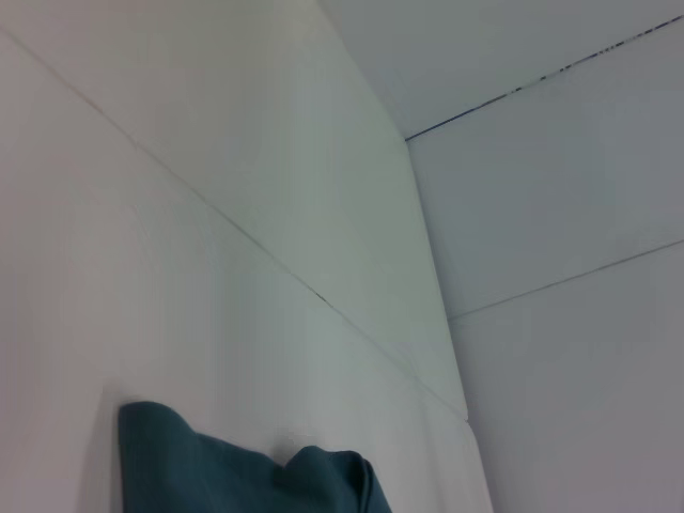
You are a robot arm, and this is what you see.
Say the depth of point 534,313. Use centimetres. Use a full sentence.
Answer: Relative to the camera, point 534,313 sits at a depth of 100.6 cm.
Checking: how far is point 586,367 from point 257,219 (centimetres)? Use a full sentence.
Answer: Going straight from point 586,367 to point 257,219 covers 60.8 cm.
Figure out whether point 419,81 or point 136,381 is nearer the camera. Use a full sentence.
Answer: Comparing how far point 136,381 and point 419,81 are from the camera, the nearer is point 136,381.
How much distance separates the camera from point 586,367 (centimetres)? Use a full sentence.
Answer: Measured from the camera, point 586,367 is 93.7 cm away.
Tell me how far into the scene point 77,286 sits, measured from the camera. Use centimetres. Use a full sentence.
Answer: Point 77,286 sits 32.5 cm from the camera.
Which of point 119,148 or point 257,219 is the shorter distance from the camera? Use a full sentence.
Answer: Out of point 119,148 and point 257,219, closest to the camera is point 119,148.
